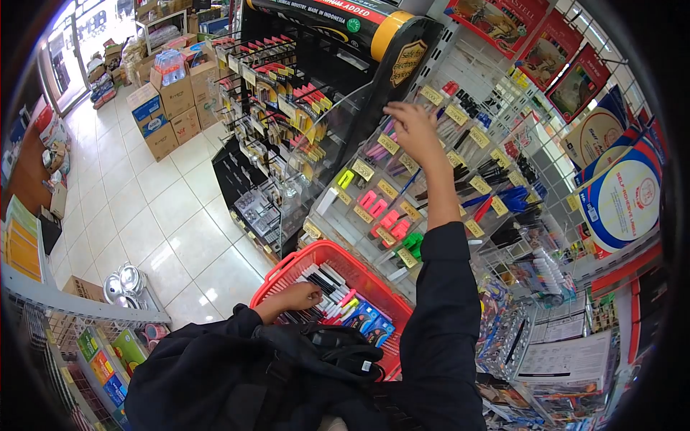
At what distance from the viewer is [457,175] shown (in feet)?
1.468

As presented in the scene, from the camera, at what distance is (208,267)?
1.279 meters

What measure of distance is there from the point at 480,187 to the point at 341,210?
364mm

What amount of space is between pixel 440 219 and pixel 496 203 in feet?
0.724

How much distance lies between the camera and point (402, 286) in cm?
59.6

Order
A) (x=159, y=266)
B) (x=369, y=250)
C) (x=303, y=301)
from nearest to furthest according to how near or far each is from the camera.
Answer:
1. (x=303, y=301)
2. (x=369, y=250)
3. (x=159, y=266)

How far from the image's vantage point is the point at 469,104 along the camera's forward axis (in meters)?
0.403

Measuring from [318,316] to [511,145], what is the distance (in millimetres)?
684

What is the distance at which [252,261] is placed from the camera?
1393 millimetres

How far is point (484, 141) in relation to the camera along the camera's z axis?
15.91 inches

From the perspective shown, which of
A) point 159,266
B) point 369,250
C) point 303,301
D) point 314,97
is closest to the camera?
point 314,97

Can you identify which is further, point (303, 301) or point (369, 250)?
point (369, 250)

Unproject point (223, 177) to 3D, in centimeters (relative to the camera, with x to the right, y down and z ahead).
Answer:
(-58.9, -19.7, 102.3)

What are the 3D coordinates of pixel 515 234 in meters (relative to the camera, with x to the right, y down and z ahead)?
(0.435, 0.045, 0.414)

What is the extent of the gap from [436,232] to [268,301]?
1.269 feet

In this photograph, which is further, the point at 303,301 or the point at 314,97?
the point at 303,301

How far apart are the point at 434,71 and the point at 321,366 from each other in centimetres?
67.3

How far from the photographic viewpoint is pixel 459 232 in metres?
0.334

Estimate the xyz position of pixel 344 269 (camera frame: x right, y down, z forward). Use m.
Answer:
(0.020, 0.164, 0.659)

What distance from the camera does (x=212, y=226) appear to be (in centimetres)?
139.8

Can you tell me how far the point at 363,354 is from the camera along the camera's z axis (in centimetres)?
35.5

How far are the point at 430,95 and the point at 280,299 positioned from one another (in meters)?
0.587
